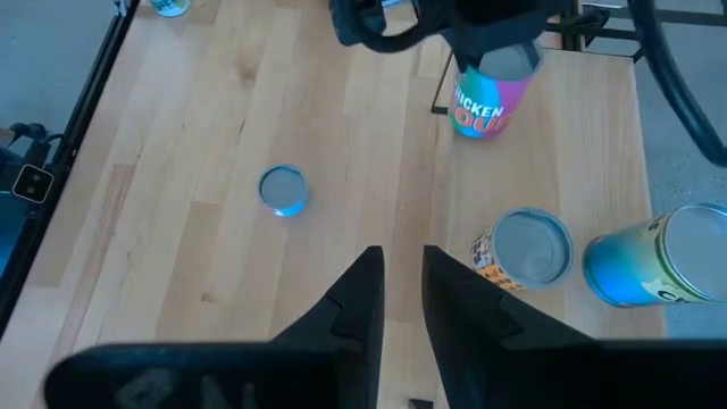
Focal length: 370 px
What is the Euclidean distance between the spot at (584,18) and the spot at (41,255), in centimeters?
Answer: 87.3 centimetres
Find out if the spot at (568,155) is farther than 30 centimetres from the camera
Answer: yep
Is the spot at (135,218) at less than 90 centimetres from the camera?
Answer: yep
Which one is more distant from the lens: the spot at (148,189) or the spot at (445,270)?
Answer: the spot at (148,189)
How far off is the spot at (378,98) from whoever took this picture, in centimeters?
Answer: 56.5 centimetres
